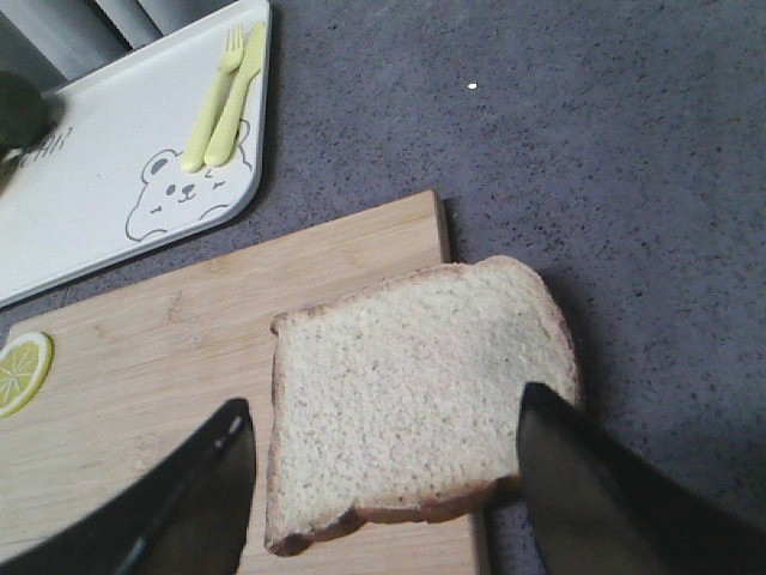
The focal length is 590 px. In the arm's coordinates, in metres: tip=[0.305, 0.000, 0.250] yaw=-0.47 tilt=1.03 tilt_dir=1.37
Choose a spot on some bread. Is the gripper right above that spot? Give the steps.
Bread: at (400, 377)
Going straight down, the gripper lands at: (555, 558)
Gap right in the image ≈ -0.047 m
Gap up in the image ≈ 0.069 m
Image right, in the arm's axes = (cos(yaw), sin(yaw)) = (cos(-0.47), sin(-0.47)) = (0.892, -0.453)
Image up, in the arm's axes = (-sin(yaw), cos(yaw)) = (0.453, 0.892)
Move = gap right · image right + gap up · image up = -0.047 · (0.892, -0.453) + 0.069 · (0.453, 0.892) = (-0.011, 0.083) m
New position = tip + move = (0.305, 0.000) + (-0.011, 0.083) = (0.294, 0.083) m
Length of the move = √((-0.011)² + 0.083²) = 0.084 m
Lined up (within 0.02 m)? 0.084 ≥ 0.02, so no
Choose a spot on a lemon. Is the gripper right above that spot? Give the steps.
Lemon: at (25, 358)
Going straight down, the gripper lands at: (555, 558)
Gap right in the image ≈ -0.316 m
Gap up in the image ≈ 0.142 m
Image right, in the arm's axes = (cos(yaw), sin(yaw)) = (cos(-0.47), sin(-0.47)) = (0.892, -0.453)
Image up, in the arm's axes = (-sin(yaw), cos(yaw)) = (0.453, 0.892)
Move = gap right · image right + gap up · image up = -0.316 · (0.892, -0.453) + 0.142 · (0.453, 0.892) = (-0.218, 0.270) m
New position = tip + move = (0.305, 0.000) + (-0.218, 0.270) = (0.087, 0.270) m
Length of the move = √((-0.218)² + 0.270²) = 0.347 m
Lined up (within 0.02 m)? 0.347 ≥ 0.02, so no
